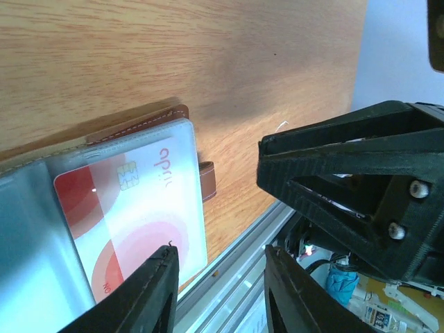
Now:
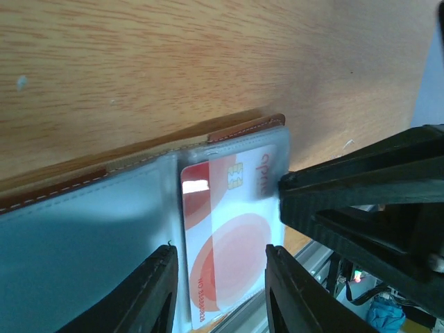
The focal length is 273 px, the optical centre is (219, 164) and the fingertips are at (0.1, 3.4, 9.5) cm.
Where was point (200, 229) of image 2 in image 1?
[94, 235]
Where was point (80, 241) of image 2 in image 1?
out of view
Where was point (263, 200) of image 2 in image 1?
[170, 195]
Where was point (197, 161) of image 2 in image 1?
[73, 167]
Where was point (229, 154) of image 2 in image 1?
[115, 154]
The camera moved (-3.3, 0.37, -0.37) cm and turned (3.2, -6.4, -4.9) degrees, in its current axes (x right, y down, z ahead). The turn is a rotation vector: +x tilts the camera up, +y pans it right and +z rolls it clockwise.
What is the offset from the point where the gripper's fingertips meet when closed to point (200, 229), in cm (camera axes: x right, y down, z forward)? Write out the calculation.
Match in image 1: (94, 235)
Lens distortion: small
Without the rotation = (94, 235) rotated by (-3.2, 6.4, 4.9) degrees = (122, 239)
Parallax in x = 122 - 200 = -78 px
Pixels from centre = 122 - 219 = -97 px
Depth = (focal length × move right - pixels from centre × move ahead) / parallax = (273 × (-3.3) - (-97) × (-0.37)) / (-78) = (-900.9 - 35.89) / (-78) = -936.79 / (-78) = 12.0 cm
Right of the camera = (x - centre x) × depth / focal length = (200 - 219) × 12.0 / 273 = -0.8 cm
Down from the camera = (y - centre y) × depth / focal length = (229 - 164) × 12.0 / 273 = 2.9 cm
Offset = (right, down, depth) - fingertips = (-0.8, 2.9, 12.0) - (0.1, 3.4, 9.5) = (-0.9, -0.5, 2.5) cm
Would closing now pinch that exact spot? no
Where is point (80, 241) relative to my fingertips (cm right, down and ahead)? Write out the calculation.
Match in image 1: out of view, so can't triangulate
Estimated depth ≈ 8.2 cm
Right of the camera = (x - centre x) × depth / focal length = (80 - 219) × 8.2 / 273 = -4.2 cm
Down from the camera = (y - centre y) × depth / focal length = (241 - 164) × 8.2 / 273 = 2.3 cm
Offset = (right, down, depth) - fingertips = (-4.2, 2.3, 8.2) - (0.1, 3.4, 9.5) = (-4.3, -1.1, -1.3) cm
Would closing now pinch that exact spot? maybe
